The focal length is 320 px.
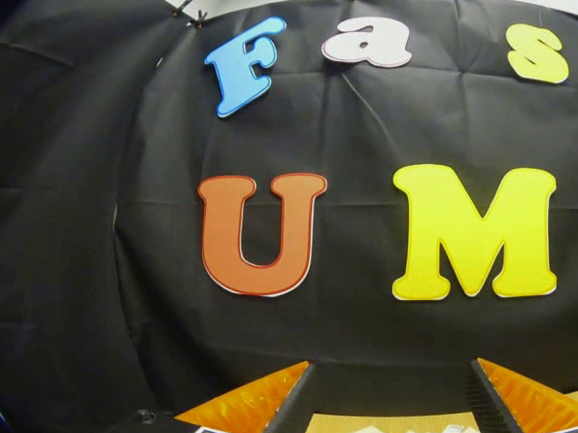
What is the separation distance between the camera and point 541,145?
48.2 cm

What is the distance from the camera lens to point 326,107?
659mm

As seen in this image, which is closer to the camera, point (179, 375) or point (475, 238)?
point (475, 238)

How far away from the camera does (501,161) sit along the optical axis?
1.659 feet

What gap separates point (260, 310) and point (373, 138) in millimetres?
466

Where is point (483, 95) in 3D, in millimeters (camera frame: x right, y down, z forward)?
(400, -321, 542)

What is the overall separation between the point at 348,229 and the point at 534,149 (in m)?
0.446

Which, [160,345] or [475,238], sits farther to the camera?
[160,345]

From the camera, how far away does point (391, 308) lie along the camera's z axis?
0.542 m

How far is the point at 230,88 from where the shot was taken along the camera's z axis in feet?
2.448

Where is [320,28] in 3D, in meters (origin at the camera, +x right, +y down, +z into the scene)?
(0.029, -0.576, 0.706)

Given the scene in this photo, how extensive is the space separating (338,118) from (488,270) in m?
0.474

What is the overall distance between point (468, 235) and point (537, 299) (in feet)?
0.698

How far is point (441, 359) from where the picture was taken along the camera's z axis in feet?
1.633

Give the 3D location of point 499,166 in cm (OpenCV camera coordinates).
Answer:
(40.7, -12.3, 50.6)

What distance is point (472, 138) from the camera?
534 millimetres

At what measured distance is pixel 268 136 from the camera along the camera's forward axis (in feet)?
2.271

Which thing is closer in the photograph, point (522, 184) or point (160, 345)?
point (522, 184)

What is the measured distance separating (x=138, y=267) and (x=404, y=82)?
31.39 inches

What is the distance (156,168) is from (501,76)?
0.876 metres

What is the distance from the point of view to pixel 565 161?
0.457m
